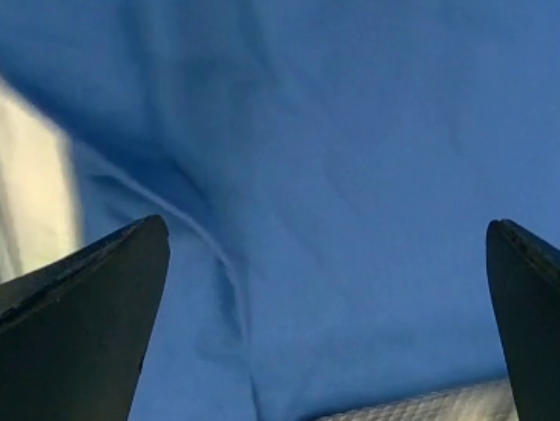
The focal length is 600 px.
Give the depth of the blue cloth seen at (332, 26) relative to the camera.
Answer:
approximately 30.5cm
